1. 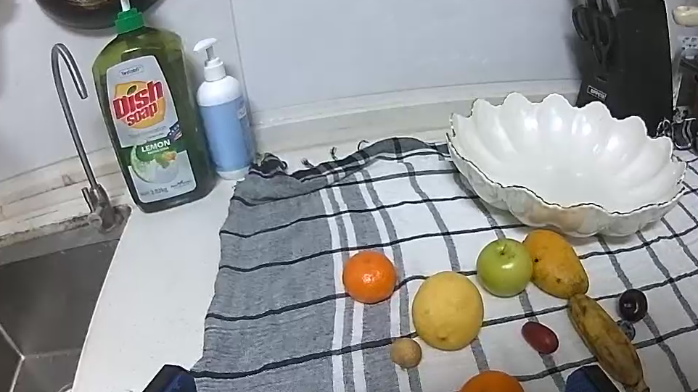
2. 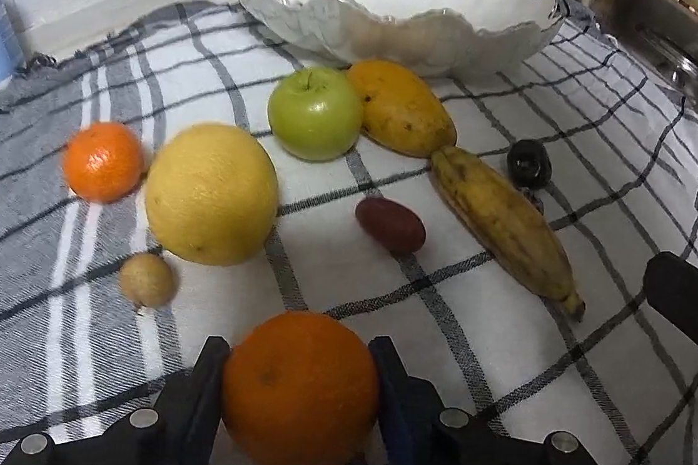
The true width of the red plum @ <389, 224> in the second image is 0.8 inches.
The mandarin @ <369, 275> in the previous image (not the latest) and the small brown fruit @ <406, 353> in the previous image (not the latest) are 3.0 inches apart.
